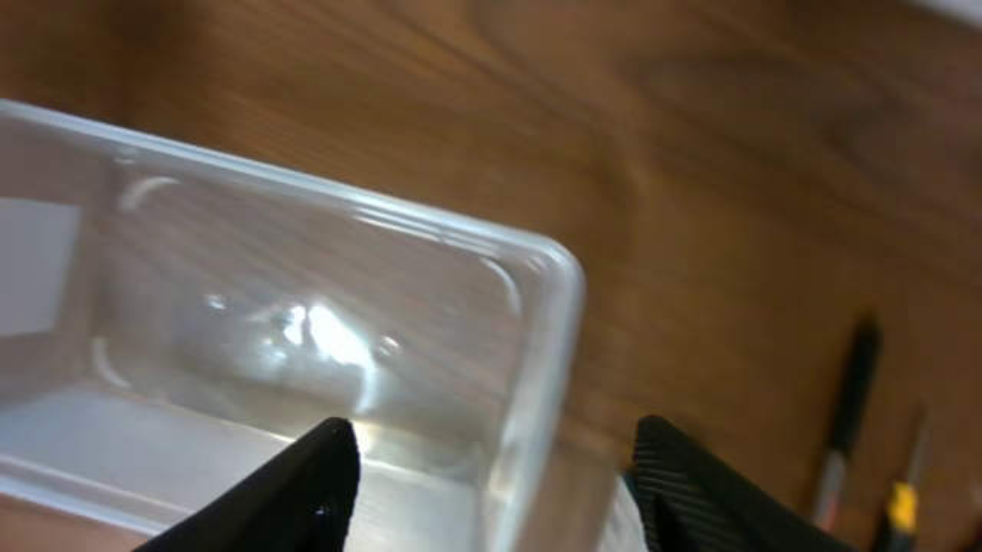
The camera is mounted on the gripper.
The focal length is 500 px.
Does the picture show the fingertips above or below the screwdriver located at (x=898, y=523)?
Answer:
In the picture, the fingertips are above the screwdriver located at (x=898, y=523).
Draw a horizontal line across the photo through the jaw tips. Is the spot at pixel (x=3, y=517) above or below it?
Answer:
In the photo, the spot at pixel (x=3, y=517) is below the jaw tips.
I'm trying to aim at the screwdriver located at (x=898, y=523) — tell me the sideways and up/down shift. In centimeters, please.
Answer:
I'd say 25.6 centimetres right and 19.8 centimetres down.
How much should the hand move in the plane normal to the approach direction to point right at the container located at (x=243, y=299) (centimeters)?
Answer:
Shift 16.5 centimetres left and 8.3 centimetres down.
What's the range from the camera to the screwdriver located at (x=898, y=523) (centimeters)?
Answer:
Roughly 30.8 centimetres from the viewpoint.
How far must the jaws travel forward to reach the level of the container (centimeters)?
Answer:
Approx. 22.2 centimetres.
